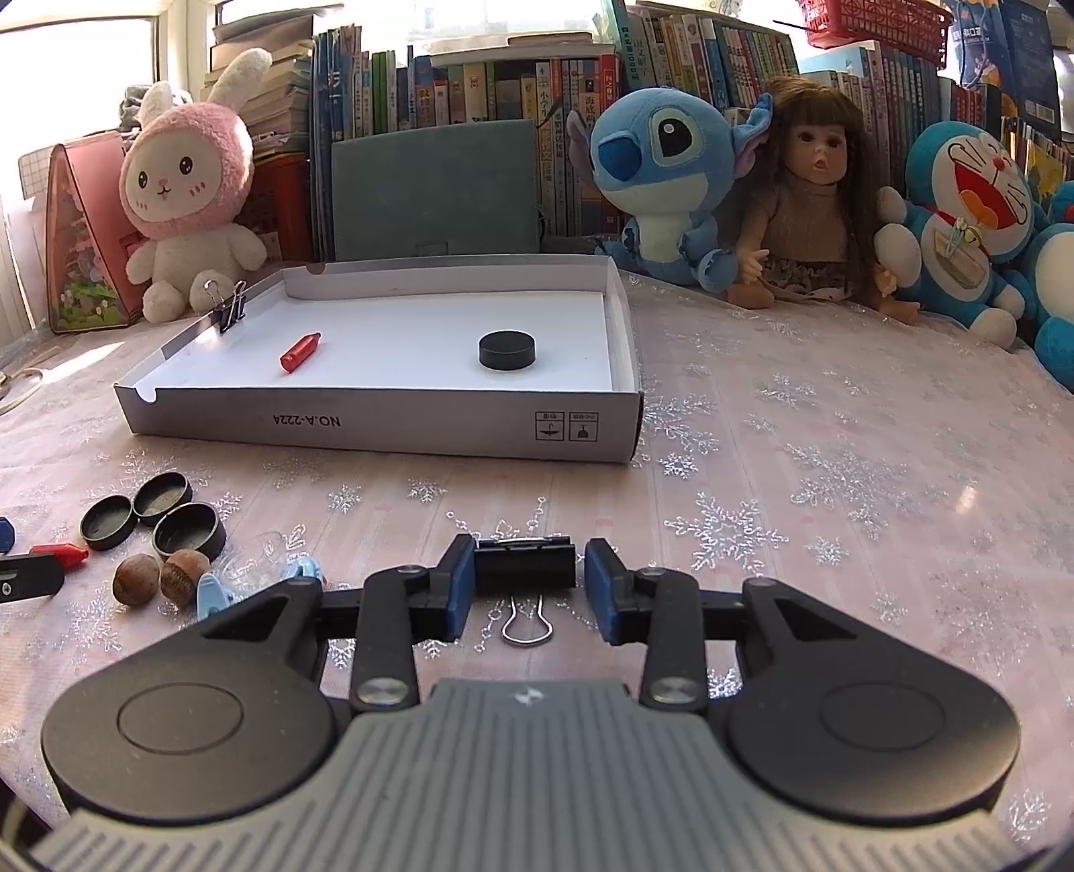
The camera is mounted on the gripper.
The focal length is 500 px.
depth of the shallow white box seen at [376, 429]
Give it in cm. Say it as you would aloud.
twenty-two centimetres
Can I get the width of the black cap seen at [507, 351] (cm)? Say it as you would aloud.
three centimetres
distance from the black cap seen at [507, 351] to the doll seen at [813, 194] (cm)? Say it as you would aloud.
thirty-four centimetres
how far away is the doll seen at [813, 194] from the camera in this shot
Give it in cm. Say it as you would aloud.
thirty-eight centimetres
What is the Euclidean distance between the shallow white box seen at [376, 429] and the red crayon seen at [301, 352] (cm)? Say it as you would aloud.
thirteen centimetres
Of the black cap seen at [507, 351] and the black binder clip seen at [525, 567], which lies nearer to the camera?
the black binder clip
